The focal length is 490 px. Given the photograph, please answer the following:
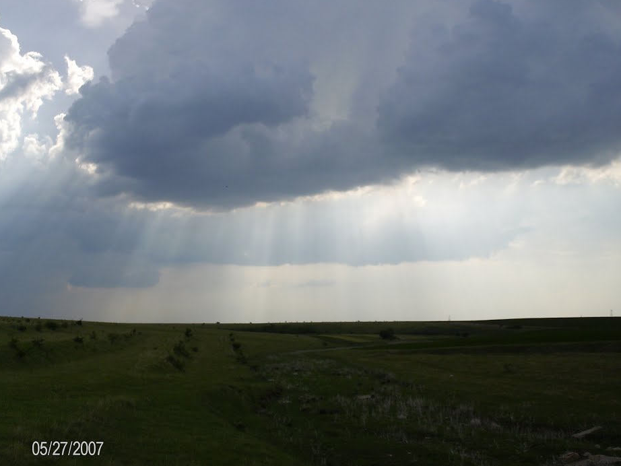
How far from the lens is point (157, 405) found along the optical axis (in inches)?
997

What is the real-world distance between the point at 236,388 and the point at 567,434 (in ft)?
66.6

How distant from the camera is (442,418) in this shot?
89.0 feet

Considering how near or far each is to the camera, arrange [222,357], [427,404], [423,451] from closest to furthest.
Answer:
[423,451]
[427,404]
[222,357]

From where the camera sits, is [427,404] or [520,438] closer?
[520,438]

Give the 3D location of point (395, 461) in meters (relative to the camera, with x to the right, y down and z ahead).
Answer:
(3.40, 9.22, 19.85)

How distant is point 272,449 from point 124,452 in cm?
604

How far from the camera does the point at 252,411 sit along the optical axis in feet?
97.1

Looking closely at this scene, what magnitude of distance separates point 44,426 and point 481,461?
54.0ft

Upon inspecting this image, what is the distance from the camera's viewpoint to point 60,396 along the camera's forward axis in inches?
938

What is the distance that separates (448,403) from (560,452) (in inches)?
435

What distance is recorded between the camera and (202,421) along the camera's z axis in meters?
23.4

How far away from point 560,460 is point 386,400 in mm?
14563

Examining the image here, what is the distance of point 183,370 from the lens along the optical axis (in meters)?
39.9

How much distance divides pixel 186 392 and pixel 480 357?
42.5 m

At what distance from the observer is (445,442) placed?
22372 mm

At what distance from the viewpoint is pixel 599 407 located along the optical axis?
28.4 m

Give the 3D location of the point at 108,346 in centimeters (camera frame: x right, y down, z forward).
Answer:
(-2115, 1194, 5160)

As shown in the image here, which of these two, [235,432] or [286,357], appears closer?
[235,432]

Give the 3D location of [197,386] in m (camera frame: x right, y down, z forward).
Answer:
(-7.39, 10.10, 32.24)

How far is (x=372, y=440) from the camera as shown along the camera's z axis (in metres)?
23.0

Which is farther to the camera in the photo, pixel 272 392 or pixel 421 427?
pixel 272 392

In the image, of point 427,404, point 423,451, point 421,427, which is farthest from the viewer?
point 427,404
